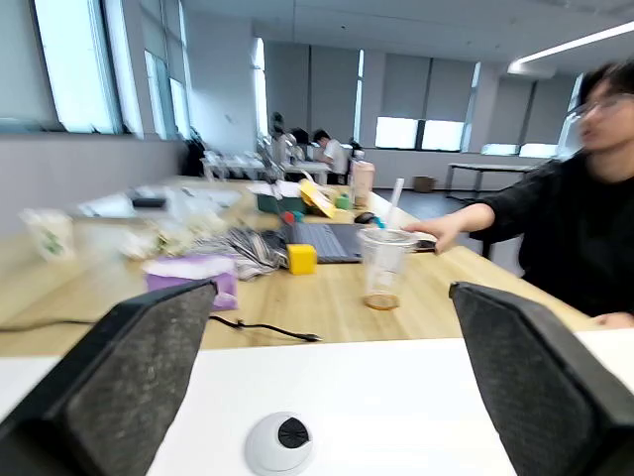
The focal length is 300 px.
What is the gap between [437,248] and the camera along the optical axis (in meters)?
0.732

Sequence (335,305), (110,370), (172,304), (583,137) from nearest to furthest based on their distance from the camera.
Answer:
(110,370) → (172,304) → (335,305) → (583,137)

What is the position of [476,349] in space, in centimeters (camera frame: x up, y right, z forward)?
(-2.5, 4.2, 8.3)

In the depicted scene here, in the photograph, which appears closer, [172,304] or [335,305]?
[172,304]

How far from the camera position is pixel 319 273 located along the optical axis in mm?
613

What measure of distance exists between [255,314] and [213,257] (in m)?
0.122

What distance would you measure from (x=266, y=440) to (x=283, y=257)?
1.367 ft

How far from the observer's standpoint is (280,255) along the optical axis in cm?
64.0

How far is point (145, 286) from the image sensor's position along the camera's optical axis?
535mm

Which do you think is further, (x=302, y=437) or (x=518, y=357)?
(x=302, y=437)

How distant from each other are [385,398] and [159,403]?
27.3 centimetres

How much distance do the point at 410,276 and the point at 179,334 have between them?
0.568 m

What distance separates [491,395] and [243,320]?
1.340ft

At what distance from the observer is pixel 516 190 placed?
80.0cm

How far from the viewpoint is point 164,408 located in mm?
69

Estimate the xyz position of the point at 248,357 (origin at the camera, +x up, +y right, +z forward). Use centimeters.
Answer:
(-11.4, -9.0, 35.0)

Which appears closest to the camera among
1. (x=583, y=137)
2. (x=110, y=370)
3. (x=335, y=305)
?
(x=110, y=370)

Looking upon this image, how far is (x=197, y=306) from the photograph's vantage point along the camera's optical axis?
8.5 cm

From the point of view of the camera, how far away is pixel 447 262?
678 mm

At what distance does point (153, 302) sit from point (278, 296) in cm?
45.9

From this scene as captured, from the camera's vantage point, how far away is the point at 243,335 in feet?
1.351

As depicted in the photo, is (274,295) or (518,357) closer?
(518,357)

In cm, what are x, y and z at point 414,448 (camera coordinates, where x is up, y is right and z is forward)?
(-15.8, 7.4, 25.1)
